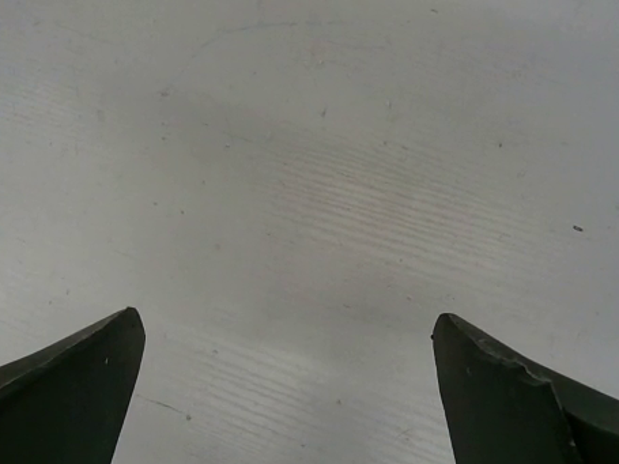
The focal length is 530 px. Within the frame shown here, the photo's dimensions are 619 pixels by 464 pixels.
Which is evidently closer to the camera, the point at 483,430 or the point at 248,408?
the point at 483,430

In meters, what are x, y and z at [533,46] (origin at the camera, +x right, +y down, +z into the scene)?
(0.102, -0.084, 0.246)

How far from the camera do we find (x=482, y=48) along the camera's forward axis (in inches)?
9.77

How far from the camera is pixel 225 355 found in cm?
25.1

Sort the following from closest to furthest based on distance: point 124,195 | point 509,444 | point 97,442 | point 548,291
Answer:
point 509,444 < point 97,442 < point 548,291 < point 124,195

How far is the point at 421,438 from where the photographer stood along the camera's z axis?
0.790ft

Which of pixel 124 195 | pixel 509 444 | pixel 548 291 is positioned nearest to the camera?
pixel 509 444

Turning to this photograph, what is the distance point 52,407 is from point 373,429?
17.7 cm

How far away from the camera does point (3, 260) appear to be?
0.865 feet

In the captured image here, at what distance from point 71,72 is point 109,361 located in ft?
0.63

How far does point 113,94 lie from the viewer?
0.26 metres

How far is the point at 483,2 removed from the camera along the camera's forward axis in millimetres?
249

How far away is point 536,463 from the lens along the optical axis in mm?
82

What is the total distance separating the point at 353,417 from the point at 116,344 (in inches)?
5.80

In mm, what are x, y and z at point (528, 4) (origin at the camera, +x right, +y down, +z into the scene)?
(100, -103, 247)

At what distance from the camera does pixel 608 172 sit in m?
0.24

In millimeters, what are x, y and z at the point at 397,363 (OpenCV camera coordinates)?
(41, 61, 244)

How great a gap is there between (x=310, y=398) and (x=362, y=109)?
0.449 ft

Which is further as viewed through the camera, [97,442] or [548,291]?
[548,291]

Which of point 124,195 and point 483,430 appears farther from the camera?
point 124,195

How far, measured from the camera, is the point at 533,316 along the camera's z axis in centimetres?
24.0

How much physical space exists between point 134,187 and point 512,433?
0.703 ft

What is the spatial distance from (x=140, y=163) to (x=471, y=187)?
0.16 metres
